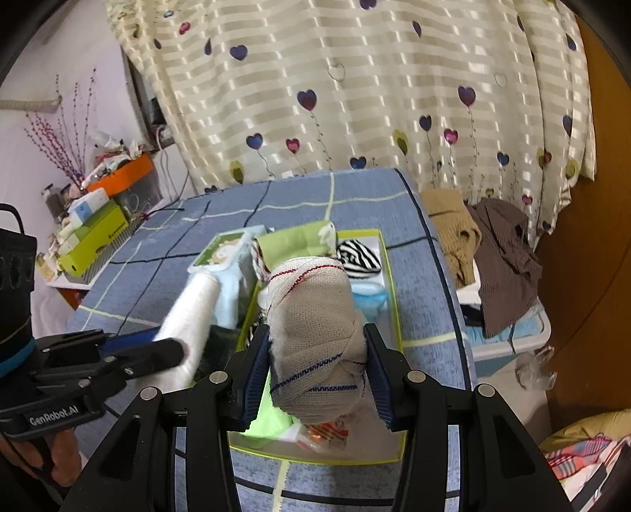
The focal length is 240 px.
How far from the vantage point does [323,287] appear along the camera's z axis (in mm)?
110

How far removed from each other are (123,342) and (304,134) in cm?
67.0

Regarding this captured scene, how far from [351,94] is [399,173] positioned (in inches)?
9.59

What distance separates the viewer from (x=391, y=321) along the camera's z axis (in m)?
0.227

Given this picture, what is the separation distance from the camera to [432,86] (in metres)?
0.442

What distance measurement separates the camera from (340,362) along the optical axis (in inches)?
3.75

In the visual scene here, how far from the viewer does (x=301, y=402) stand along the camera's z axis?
0.094 m

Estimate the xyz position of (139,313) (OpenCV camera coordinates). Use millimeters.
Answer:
(-304, 79, 334)

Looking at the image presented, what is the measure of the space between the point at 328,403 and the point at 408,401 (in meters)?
0.038

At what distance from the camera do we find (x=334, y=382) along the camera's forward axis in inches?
3.65

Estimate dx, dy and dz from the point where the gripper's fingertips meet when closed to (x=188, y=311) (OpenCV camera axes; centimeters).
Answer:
(-8.5, -0.8, 1.4)

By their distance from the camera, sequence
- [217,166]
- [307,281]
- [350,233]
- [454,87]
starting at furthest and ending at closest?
1. [217,166]
2. [454,87]
3. [350,233]
4. [307,281]

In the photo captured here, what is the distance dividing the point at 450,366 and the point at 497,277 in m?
0.480

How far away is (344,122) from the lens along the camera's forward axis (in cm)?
55.2

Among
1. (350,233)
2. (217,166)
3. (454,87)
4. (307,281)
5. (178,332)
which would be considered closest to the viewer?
(307,281)

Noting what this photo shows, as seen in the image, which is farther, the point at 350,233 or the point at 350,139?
the point at 350,139

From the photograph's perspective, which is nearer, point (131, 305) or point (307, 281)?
point (307, 281)

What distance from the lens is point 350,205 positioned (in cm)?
45.1

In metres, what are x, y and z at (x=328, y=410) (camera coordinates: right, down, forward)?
(0.006, 0.063, 0.094)

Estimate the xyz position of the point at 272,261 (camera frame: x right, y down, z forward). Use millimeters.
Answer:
(-48, -7, 270)

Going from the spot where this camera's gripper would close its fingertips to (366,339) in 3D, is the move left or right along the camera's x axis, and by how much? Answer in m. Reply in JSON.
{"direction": "right", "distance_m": 0.022}

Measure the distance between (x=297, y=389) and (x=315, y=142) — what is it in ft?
2.255

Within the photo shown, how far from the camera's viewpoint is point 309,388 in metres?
0.091

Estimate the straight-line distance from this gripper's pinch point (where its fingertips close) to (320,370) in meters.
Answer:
0.038

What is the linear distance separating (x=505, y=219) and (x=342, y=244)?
67.1 cm

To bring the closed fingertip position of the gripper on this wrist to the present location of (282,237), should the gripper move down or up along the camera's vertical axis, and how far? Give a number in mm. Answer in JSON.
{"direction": "up", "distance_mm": 71}

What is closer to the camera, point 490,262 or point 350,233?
point 350,233
